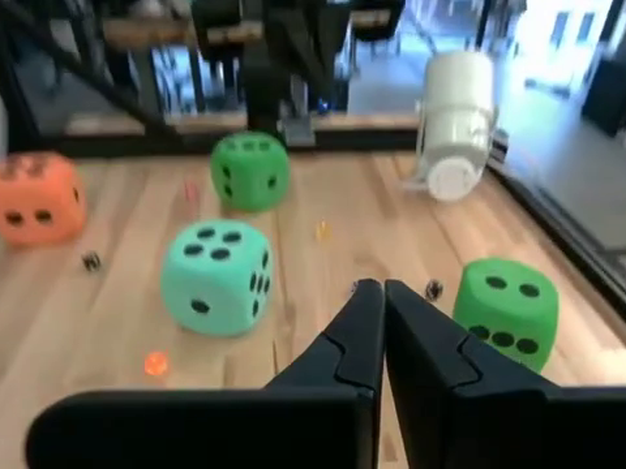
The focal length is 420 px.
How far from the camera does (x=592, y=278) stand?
1.497ft

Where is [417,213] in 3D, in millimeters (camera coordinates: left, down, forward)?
(-146, -30, 579)

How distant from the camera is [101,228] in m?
0.547

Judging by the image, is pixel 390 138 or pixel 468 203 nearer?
pixel 468 203

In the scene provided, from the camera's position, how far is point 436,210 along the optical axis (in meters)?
0.586

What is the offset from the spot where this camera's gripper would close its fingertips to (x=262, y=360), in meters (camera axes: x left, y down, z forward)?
(0.064, 0.093, 0.275)

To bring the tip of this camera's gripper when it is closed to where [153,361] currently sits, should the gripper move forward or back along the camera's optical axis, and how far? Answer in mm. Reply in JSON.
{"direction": "forward", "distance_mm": 264}

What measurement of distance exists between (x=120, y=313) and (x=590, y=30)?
5128 millimetres

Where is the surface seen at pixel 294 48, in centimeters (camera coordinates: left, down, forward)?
(1.5, -15.6, 35.8)

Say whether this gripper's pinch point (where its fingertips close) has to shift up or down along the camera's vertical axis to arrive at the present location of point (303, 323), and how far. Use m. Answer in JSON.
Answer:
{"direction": "down", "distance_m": 0.068}

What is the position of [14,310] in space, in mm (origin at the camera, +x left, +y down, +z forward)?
(285, 73, 433)

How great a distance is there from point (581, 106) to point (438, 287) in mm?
3897

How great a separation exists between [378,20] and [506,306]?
284 millimetres

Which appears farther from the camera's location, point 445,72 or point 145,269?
point 445,72

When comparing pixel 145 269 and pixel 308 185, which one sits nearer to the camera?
pixel 145 269

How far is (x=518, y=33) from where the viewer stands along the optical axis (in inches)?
160.28

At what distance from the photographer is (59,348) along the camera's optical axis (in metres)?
0.396

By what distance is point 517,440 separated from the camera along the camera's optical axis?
38mm

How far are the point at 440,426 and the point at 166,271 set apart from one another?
34.3cm

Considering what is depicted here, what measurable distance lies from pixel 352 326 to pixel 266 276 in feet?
1.137

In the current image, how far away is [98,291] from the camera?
45.5cm

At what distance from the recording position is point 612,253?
1938mm

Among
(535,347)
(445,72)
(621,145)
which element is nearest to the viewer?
(535,347)

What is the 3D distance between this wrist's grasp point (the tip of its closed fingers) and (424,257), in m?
0.409

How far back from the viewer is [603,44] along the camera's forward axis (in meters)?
3.798

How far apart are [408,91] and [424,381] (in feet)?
11.003

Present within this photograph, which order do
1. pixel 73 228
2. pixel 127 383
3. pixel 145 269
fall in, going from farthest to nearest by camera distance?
1. pixel 73 228
2. pixel 145 269
3. pixel 127 383
